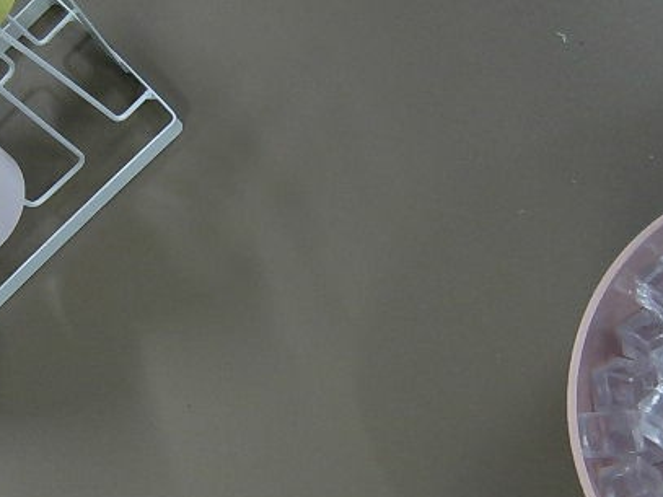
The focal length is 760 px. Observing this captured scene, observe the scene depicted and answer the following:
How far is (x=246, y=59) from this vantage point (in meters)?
0.468

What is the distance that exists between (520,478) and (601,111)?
0.205 meters

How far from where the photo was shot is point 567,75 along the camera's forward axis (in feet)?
1.452

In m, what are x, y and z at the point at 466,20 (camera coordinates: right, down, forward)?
(0.078, -0.132, 0.458)

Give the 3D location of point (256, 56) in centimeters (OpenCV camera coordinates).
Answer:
(-4.6, -11.6, 46.8)

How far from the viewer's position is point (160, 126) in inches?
18.23

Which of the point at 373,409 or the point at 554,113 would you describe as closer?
the point at 373,409

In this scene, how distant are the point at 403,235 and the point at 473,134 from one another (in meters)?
0.070

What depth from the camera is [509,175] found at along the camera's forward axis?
1.416 feet

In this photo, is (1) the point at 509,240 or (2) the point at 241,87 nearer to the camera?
(1) the point at 509,240

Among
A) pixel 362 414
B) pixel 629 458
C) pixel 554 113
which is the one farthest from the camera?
pixel 554 113

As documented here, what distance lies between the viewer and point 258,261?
435 mm

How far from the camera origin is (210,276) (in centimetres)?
43.5

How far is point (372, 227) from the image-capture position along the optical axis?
0.432m

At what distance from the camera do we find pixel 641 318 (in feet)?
1.197

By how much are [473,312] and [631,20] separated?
18.9 cm

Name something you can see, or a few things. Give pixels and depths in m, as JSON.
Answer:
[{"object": "cup rack", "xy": [44, 153], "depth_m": 0.468}]

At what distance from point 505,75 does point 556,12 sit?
4.8 centimetres
